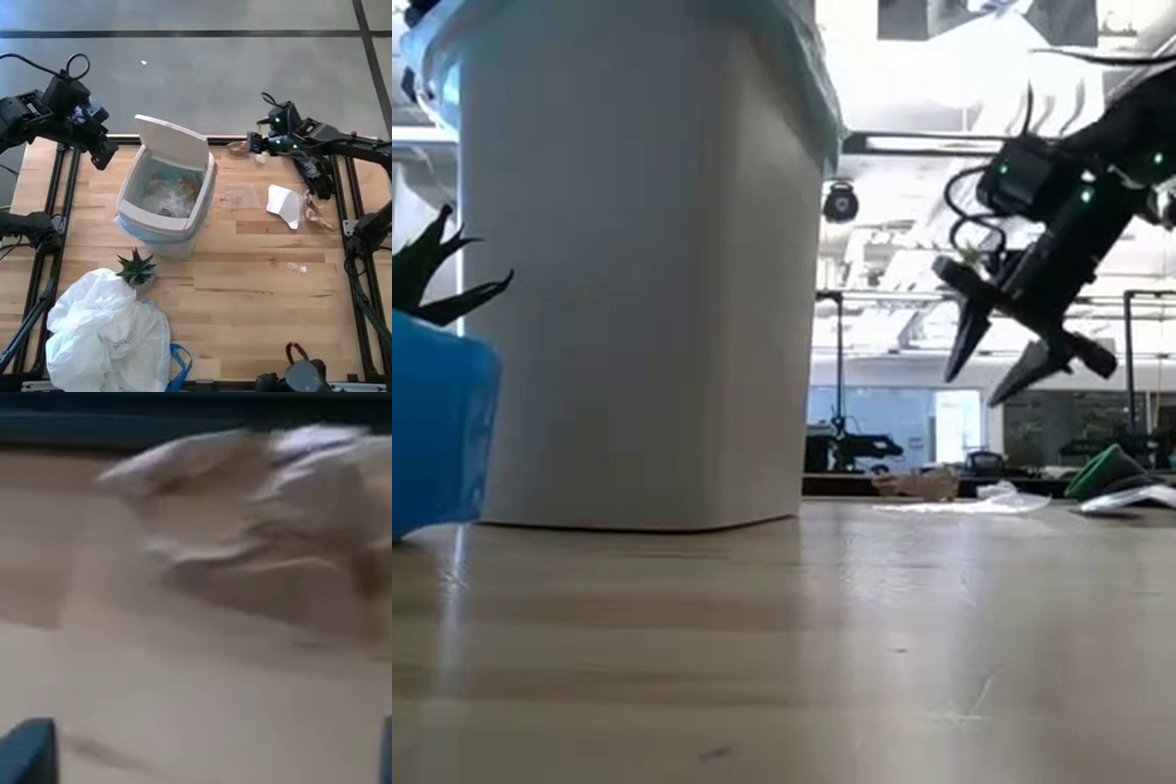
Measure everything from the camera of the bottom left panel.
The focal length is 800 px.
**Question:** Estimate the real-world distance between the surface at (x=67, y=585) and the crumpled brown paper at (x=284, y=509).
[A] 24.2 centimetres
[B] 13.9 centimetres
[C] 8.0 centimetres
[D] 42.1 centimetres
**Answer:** [C]

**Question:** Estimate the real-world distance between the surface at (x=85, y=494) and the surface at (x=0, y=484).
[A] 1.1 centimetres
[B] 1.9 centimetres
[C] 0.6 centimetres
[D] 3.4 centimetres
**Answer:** [D]

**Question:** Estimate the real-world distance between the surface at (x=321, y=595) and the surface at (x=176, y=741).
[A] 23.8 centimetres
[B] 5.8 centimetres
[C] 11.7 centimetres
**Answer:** [B]

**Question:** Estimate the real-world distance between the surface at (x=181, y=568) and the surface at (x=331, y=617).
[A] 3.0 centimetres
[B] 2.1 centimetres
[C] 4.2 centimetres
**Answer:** [C]

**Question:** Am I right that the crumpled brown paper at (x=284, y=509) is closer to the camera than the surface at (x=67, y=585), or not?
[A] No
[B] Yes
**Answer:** [B]

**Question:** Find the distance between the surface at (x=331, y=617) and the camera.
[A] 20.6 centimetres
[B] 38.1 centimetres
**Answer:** [A]

